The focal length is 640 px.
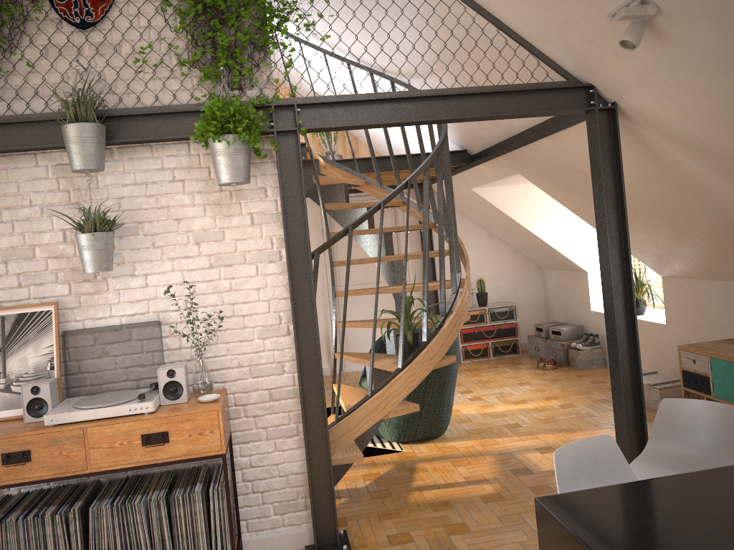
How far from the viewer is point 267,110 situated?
11.6 feet

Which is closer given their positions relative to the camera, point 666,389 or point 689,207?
point 689,207

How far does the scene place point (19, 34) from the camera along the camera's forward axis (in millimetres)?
3395

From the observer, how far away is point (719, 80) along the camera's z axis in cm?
307

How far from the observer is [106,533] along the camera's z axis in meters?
3.02

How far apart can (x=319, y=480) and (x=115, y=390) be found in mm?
1222

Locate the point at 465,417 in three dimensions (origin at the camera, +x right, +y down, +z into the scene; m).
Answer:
(0.90, 1.56, 5.82)

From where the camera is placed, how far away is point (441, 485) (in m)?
4.30

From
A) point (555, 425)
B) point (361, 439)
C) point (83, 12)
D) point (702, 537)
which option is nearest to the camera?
point (702, 537)

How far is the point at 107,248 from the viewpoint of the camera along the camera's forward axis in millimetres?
3244

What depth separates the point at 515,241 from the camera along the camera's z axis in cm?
837

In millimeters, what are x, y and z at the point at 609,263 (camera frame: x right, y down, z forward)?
(1454, 91, 3805)

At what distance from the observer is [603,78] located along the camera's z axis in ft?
12.0

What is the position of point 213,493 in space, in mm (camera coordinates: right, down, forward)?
(-750, 1201, 3100)

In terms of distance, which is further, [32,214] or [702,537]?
[32,214]

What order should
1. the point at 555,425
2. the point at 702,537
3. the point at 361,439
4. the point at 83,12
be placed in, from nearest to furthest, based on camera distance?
the point at 702,537 → the point at 83,12 → the point at 361,439 → the point at 555,425

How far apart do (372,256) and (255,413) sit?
200 centimetres

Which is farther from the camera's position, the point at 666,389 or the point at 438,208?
the point at 666,389

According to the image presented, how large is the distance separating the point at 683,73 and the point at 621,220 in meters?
0.98

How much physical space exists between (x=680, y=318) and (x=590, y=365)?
1.54 meters

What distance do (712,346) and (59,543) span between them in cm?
458

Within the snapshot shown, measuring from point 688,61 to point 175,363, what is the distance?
2.99 metres

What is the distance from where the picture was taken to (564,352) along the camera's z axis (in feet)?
24.6
